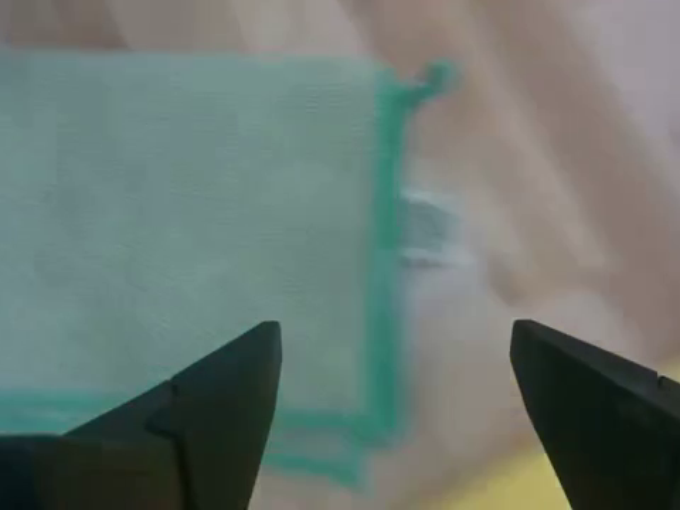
**Question:** How far does the point at (466, 326) lie from the point of view of this shot?
(A) 523 millimeters (B) 167 millimeters (C) 296 millimeters
**Answer:** (B)

**Question:** ok so the point at (653, 451) and the point at (543, 490), which one is further away from the camera in this shot
(A) the point at (543, 490) (B) the point at (653, 451)
**Answer:** (A)

**Question:** Depth to the point at (384, 394), please.
(A) 163 millimeters (B) 78 millimeters
**Answer:** (A)

**Question:** Estimate how far the point at (482, 301) lies from the point at (466, 326) in the physical scene. I need it in mm.
**Answer:** 11 millimeters.

**Question:** From where this photo was taken, how far away is the point at (482, 301)?
(A) 90 millimeters (B) 48 millimeters (C) 169 millimeters (D) 25 millimeters
**Answer:** (C)

**Question:** How far from the camera would you say the point at (220, 166) is?
(A) 40 millimeters (B) 180 millimeters (C) 84 millimeters
**Answer:** (B)

